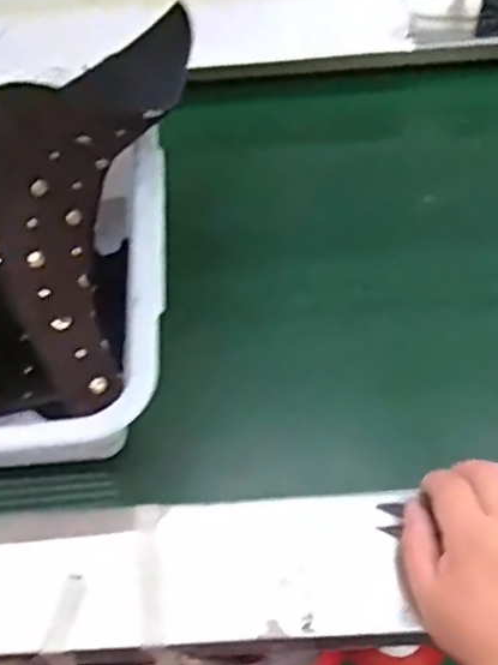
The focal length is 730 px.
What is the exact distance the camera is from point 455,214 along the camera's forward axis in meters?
0.638

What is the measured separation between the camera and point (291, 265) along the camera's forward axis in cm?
58.0

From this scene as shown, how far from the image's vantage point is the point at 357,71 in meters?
0.668

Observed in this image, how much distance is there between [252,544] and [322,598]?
5.3 cm

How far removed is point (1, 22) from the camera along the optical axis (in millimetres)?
722

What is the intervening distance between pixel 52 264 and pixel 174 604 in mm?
238

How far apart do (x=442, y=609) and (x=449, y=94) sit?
468 millimetres

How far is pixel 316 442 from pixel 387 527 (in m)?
0.132

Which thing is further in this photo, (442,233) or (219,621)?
(442,233)

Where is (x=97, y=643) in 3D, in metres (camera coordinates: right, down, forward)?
(-0.089, 0.183, 0.407)

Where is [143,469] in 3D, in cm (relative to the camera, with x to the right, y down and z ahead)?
(-7.8, 10.2, 52.5)

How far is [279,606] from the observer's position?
41.2cm

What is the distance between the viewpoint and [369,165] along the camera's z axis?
0.637 meters

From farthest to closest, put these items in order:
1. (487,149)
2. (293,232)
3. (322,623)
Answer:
(487,149) → (293,232) → (322,623)

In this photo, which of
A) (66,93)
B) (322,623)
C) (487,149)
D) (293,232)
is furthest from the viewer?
(487,149)

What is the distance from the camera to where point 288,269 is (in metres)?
0.578

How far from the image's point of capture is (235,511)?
17.71 inches

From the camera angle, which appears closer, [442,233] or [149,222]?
[149,222]

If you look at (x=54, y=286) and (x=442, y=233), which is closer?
(x=54, y=286)

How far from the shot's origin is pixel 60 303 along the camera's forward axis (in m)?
0.503

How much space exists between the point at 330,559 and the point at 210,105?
360 millimetres

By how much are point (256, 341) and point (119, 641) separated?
0.789 ft

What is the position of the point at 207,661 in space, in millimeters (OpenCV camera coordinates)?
(-26, 203, 425)
